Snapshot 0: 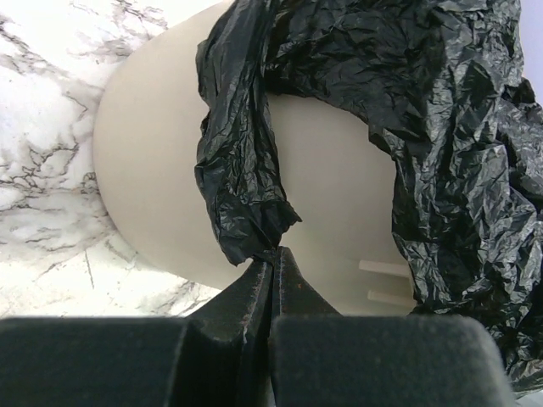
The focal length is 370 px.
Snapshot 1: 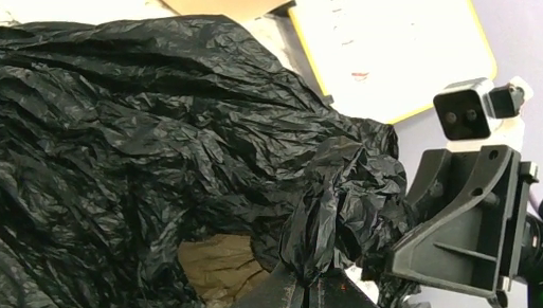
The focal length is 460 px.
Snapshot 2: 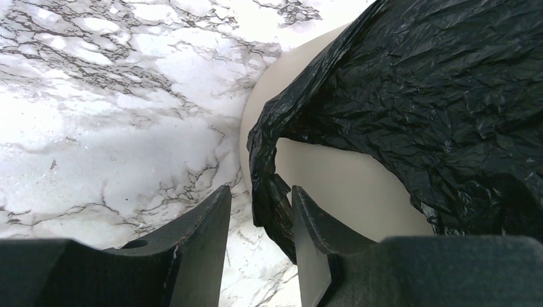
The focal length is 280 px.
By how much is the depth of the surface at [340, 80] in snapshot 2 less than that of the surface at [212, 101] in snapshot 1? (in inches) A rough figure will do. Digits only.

4

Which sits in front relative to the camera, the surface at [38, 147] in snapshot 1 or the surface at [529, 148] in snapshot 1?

surface at [38, 147] in snapshot 1

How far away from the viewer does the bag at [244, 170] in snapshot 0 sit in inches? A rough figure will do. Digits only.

5

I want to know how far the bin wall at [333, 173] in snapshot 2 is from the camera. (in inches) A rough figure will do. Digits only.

6

